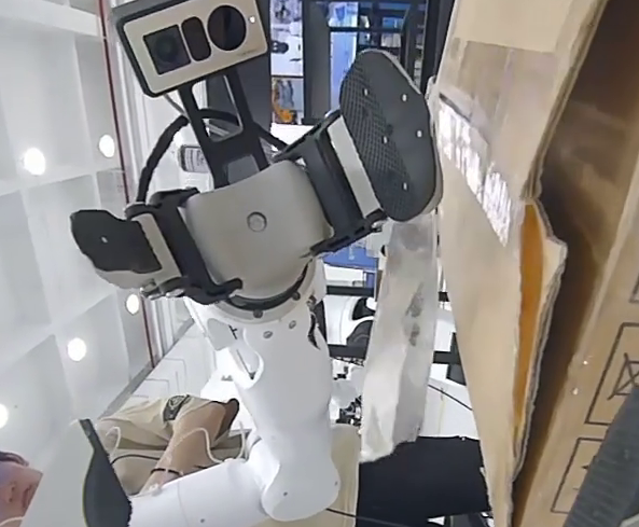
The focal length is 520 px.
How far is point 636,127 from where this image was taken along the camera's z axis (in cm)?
10.8

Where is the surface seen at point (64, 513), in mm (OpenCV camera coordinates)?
(-44, 43, 87)

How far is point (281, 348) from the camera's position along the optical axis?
0.39 m

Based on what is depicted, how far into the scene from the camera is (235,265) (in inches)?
9.16

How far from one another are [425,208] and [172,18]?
0.15 m

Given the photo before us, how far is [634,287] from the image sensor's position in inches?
4.63

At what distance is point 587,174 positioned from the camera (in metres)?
0.13

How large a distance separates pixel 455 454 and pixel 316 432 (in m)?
0.50

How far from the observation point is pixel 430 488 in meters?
0.85

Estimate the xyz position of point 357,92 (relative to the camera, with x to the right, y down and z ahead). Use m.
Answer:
(0.013, -0.060, 0.200)

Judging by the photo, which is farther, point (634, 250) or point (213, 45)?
point (213, 45)

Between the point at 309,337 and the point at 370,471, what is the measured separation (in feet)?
1.89

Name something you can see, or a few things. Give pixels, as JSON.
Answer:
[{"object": "clear tape", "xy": [402, 328]}]

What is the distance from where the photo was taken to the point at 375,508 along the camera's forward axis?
0.84m

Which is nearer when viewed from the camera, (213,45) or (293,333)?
(213,45)

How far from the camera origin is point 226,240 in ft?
0.76

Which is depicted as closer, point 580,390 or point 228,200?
point 580,390
